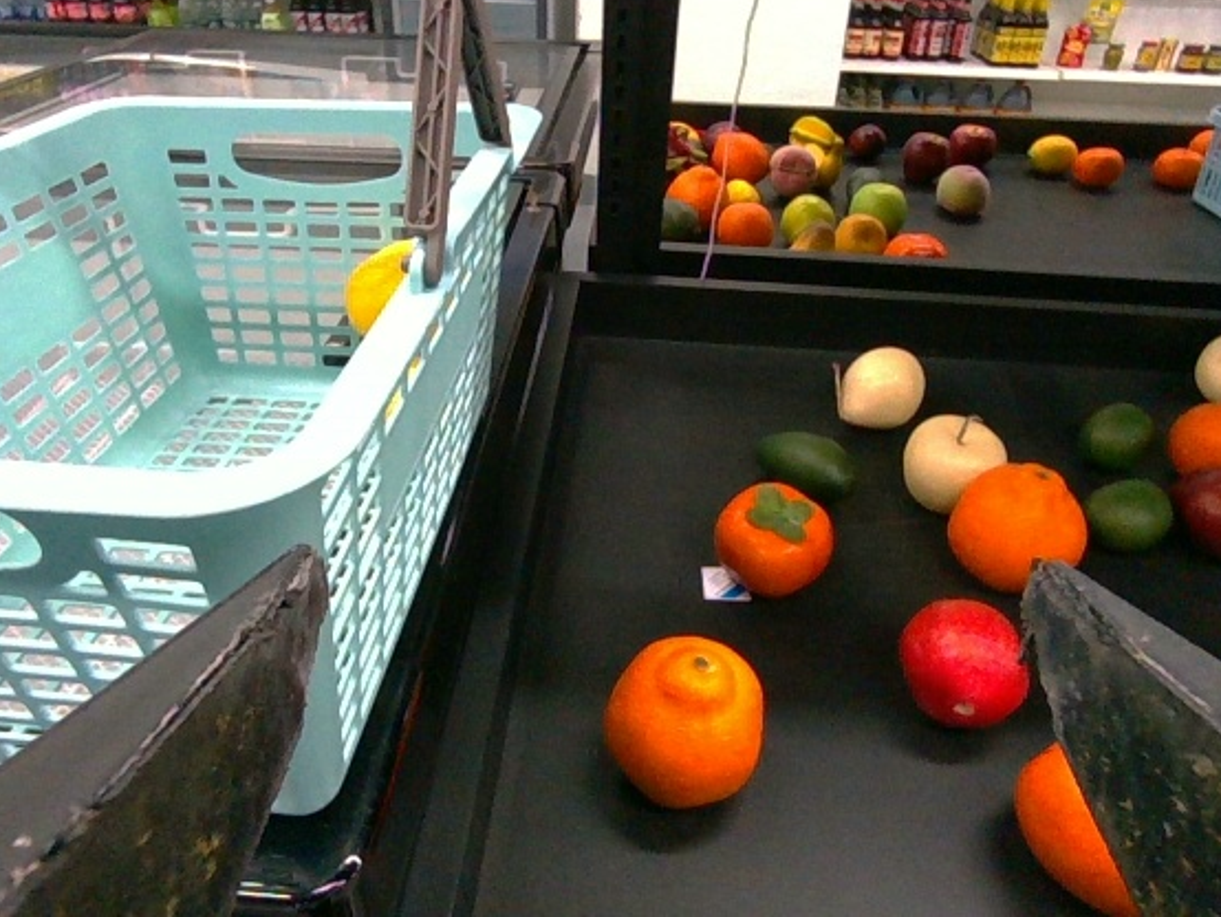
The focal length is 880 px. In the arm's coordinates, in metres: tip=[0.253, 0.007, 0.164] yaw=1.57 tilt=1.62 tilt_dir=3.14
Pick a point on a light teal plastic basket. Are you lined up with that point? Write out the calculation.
Light teal plastic basket: at (155, 499)
Going straight down, the gripper lands: below the picture
Error right in the picture: about -0.106 m
Error up in the picture: about 0.086 m
Picture right, in the arm's axes = (cos(yaw), sin(yaw)) = (cos(1.57), sin(1.57)) = (0.001, 1.000)
Picture up, in the arm's axes = (-sin(yaw), cos(yaw)) = (-1.000, 0.001)
Move = error right * picture right + error up * picture up = -0.106 * (0.001, 1.000) + 0.086 * (-1.000, 0.001) = (-0.086, -0.106) m
Goal = tip + move = (0.253, 0.007) + (-0.086, -0.106) = (0.167, -0.099) m
Distance to move = sqrt((-0.086)^2 + (-0.106)^2) = 0.136 m
Lined up (within 0.02 m)? 0.136 >= 0.02, so no
